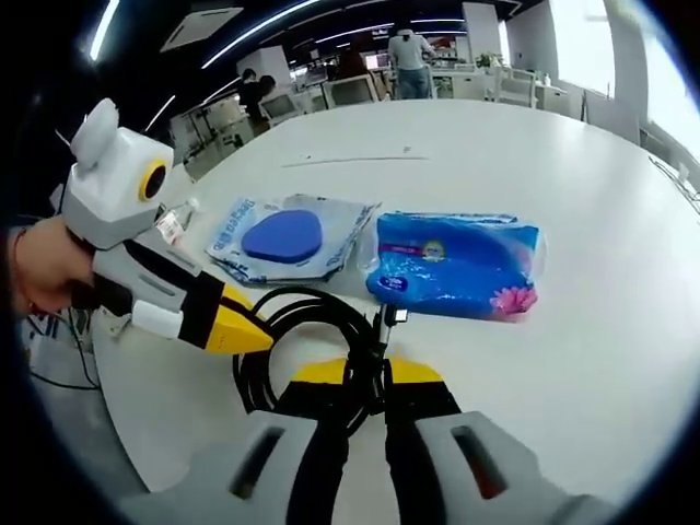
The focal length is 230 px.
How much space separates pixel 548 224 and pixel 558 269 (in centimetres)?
6.4

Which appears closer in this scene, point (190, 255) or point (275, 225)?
point (275, 225)

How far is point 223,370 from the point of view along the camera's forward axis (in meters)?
0.152

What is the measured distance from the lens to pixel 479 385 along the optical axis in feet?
0.371

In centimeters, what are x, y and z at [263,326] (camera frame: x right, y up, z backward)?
(-7.2, -5.2, -14.9)

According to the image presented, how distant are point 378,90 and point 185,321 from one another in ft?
7.444

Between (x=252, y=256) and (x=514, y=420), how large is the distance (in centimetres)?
28.4

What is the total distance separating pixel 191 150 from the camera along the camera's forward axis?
3579 millimetres

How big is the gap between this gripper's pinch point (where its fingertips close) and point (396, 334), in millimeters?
28

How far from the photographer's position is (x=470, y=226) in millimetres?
166

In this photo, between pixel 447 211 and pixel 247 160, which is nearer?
pixel 447 211

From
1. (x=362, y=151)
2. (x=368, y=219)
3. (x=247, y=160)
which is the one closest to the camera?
(x=368, y=219)

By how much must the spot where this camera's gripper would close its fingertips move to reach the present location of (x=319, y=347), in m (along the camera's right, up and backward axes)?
(-0.042, -0.012, -0.029)

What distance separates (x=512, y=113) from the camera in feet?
1.638

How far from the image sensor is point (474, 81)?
6.445 ft

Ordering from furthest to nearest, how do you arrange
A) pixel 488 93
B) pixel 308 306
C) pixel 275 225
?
1. pixel 488 93
2. pixel 275 225
3. pixel 308 306

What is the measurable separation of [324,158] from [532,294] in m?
0.404

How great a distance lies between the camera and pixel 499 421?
3.63 inches

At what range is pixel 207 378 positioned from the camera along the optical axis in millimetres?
146

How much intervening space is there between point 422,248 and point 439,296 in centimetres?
4.4

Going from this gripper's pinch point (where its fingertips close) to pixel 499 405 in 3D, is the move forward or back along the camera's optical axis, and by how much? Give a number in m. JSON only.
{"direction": "back", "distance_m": 0.028}

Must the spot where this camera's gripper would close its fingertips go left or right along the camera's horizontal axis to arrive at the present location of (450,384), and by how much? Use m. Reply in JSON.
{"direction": "right", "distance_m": 0.043}

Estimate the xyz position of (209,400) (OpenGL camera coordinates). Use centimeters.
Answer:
(-12.8, -12.3, -13.1)

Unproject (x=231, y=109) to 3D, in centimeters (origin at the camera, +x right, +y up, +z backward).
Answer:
(-291.5, 321.1, -374.7)

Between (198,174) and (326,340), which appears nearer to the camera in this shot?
(326,340)

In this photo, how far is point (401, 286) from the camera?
0.545 ft

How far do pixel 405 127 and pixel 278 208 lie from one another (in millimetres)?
357
